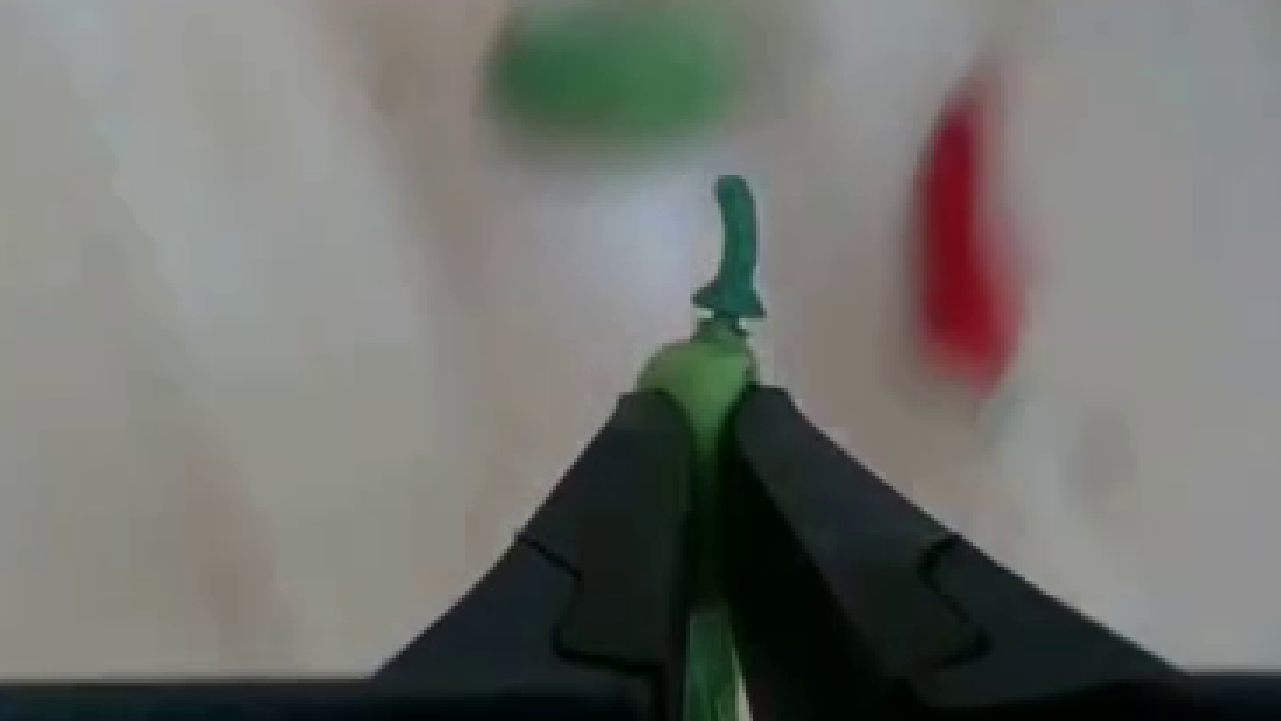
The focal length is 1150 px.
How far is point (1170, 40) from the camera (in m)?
0.218
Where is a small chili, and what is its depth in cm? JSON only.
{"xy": [698, 369], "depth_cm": 10.7}
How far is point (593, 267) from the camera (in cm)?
19.6
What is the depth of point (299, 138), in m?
0.190
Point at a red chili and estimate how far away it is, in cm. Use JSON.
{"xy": [957, 232], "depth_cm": 20.0}
